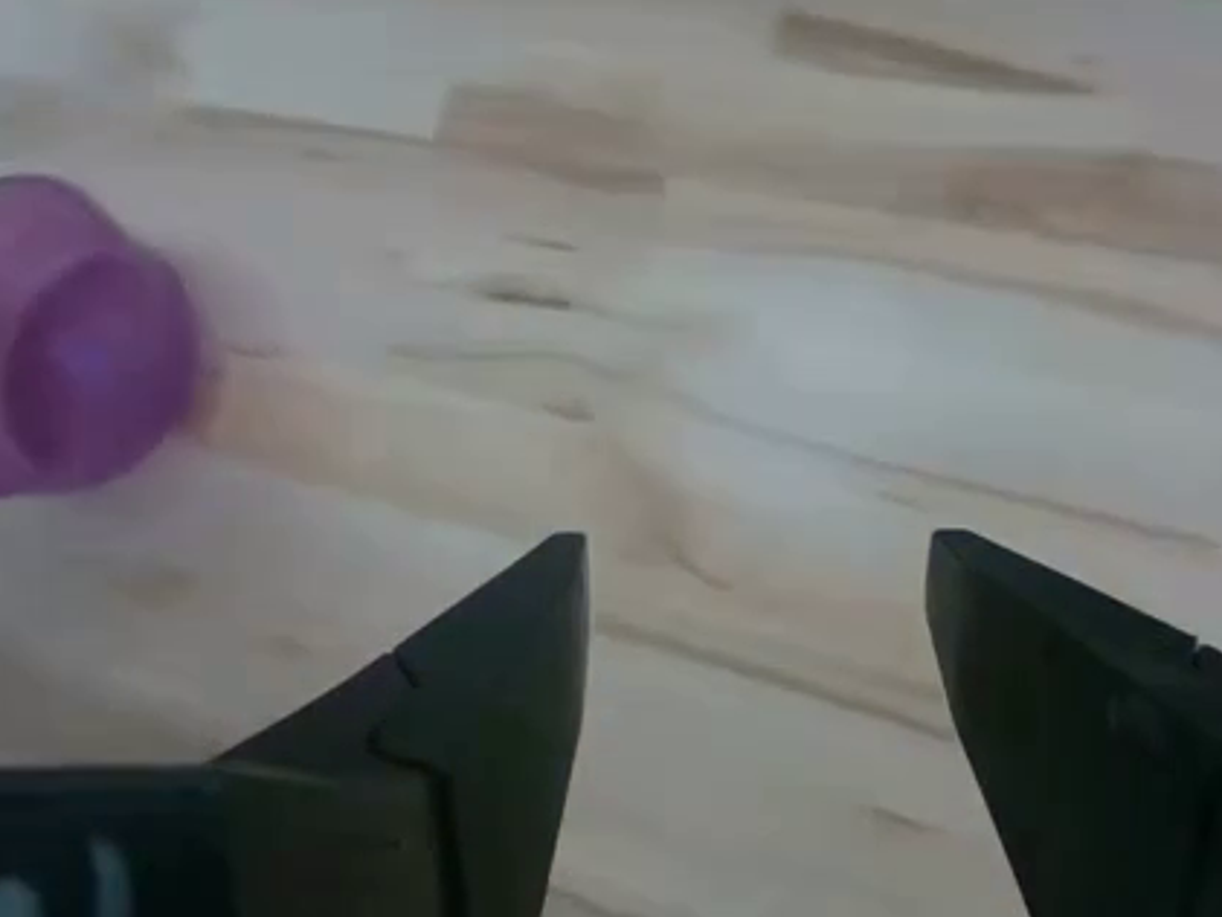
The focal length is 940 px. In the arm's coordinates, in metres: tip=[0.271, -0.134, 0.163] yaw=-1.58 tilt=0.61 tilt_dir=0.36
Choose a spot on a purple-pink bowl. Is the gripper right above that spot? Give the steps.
Purple-pink bowl: pixel (10, 297)
Where the gripper would land: (854, 583)
Offset right in the picture: about -0.314 m
Offset up in the picture: about 0.109 m
Picture right, in the arm's axes = (cos(yaw), sin(yaw)) = (cos(-1.58), sin(-1.58)) = (-0.009, -1.000)
Picture up, in the arm's axes = (-sin(yaw), cos(yaw)) = (1.000, -0.009)
Move = offset right * picture right + offset up * picture up = -0.314 * (-0.009, -1.000) + 0.109 * (1.000, -0.009) = (0.112, 0.313) m
Goal = tip + move = (0.271, -0.134) + (0.112, 0.313) = (0.383, 0.179) m
Distance to move = sqrt(0.112^2 + 0.313^2) = 0.332 m
Lined up (within 0.02 m)? 0.332 >= 0.02, so no
